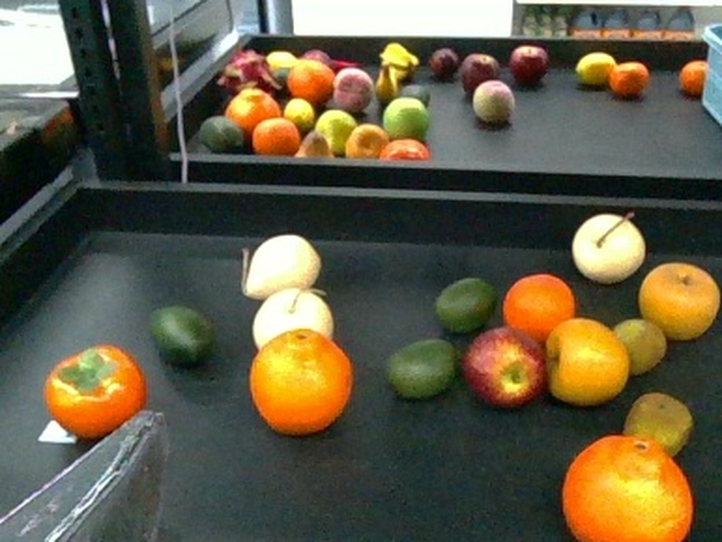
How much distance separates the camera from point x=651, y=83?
About 1.679 meters.
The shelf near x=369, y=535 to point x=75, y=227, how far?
About 0.662 meters.
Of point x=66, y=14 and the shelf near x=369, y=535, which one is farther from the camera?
Point x=66, y=14.
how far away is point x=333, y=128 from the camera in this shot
About 1.326 meters.
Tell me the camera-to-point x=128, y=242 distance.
About 1.070 meters.
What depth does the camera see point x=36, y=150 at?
About 1.070 meters.
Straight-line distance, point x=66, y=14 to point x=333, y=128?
About 0.502 meters.
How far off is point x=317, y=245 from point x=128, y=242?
About 0.267 meters.
